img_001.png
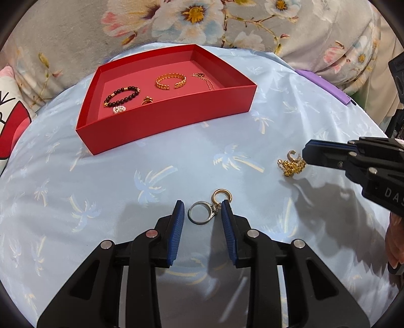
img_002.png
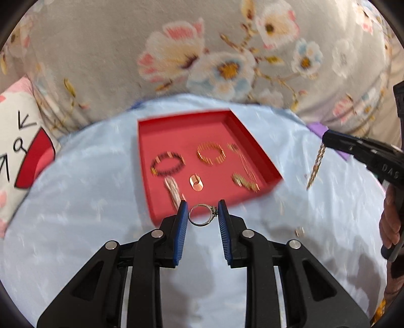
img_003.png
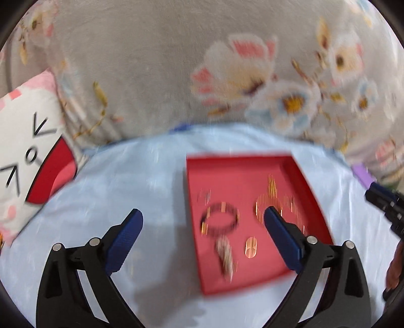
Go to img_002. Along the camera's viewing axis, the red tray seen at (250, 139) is 339 millimeters out.
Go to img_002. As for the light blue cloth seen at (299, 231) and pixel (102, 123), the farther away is pixel (102, 123).
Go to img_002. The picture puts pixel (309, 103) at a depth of 504 millimeters.
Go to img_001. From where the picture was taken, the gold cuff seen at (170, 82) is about 268 millimeters away.
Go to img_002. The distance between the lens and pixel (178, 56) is 333 millimeters.
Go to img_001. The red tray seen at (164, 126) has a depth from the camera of 185 millimeters.
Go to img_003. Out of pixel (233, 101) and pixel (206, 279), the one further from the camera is pixel (233, 101).
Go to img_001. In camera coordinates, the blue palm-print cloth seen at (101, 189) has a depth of 136 millimeters.
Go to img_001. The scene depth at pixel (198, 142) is 181 millimeters.
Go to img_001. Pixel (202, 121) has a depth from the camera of 205 millimeters.
